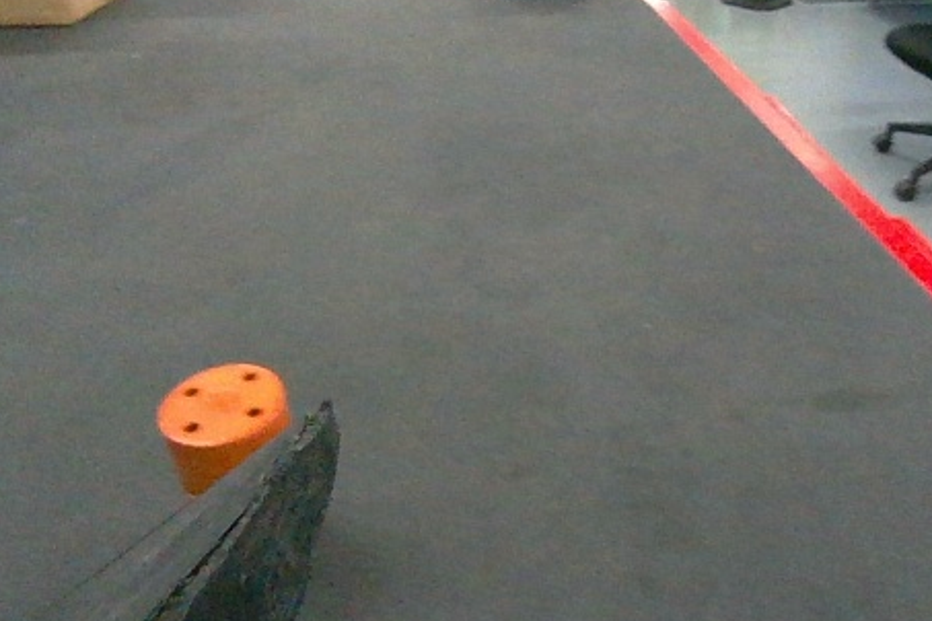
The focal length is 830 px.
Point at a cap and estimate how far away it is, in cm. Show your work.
Position in the image: (227, 424)
Opposite edges: (172, 452), (277, 372)
Size in pixels = √((277 - 172)² + (452 - 372)²) = 132 px
True size ≈ 4.8 cm
Distance = focal length × true size / size in pixels = 830 × 4.8 / 132 = 30.2 cm
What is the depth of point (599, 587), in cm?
34.4
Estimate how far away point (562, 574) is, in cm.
34.9
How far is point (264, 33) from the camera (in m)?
1.028
